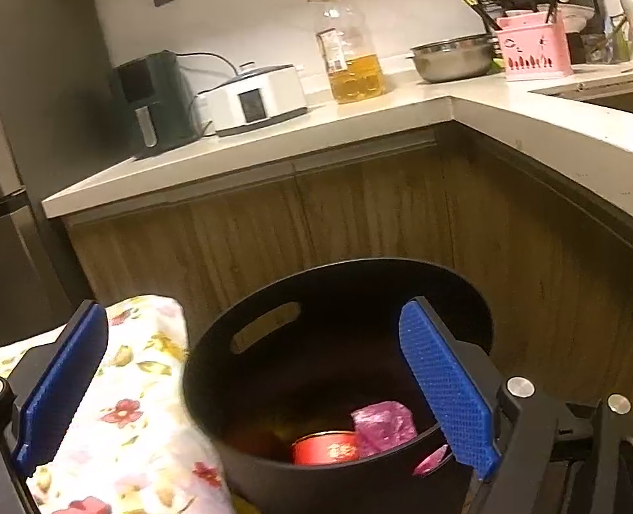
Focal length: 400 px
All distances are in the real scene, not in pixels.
What distance separates point (289, 22) from point (579, 315)? Use a full sentence.
Going straight from point (289, 22) to point (579, 315) covers 117.5 cm.
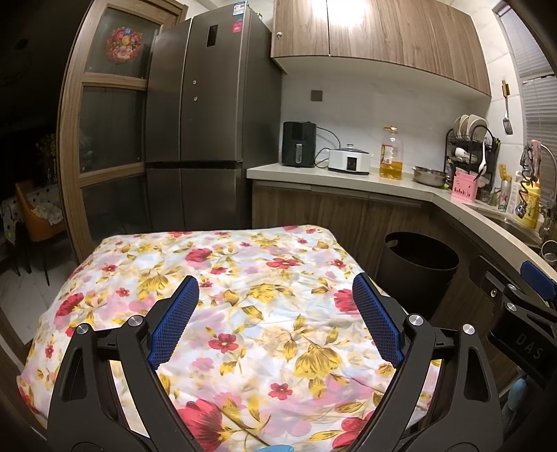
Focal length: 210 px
What distance separates point (384, 174) from point (287, 107)? Use a full sentence.
Going straight from point (384, 174) to point (287, 107) covers 86.6 cm.
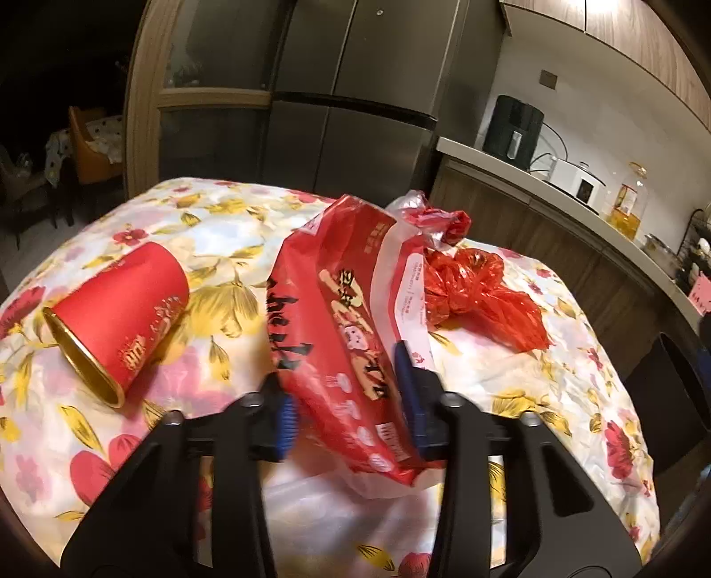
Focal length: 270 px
What distance separates point (485, 118) from point (171, 348)? Use a full sentence.
Going straight from point (485, 118) to point (171, 348) covers 146.8 cm.
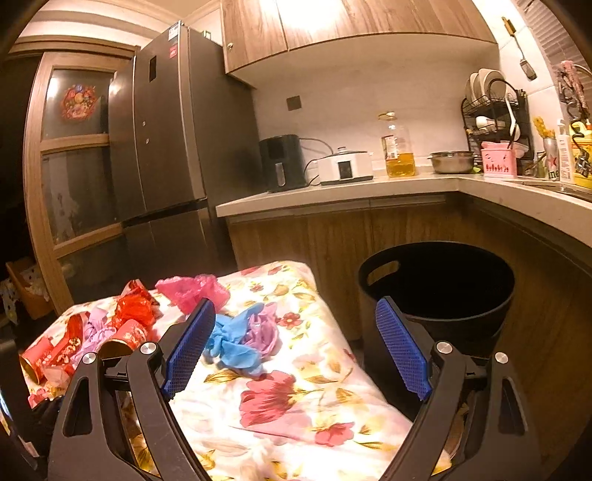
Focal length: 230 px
What distance separates point (172, 162) from point (118, 243)? Use a full sentence.
Going straight from point (172, 162) to point (118, 243) covers 76.4 cm.
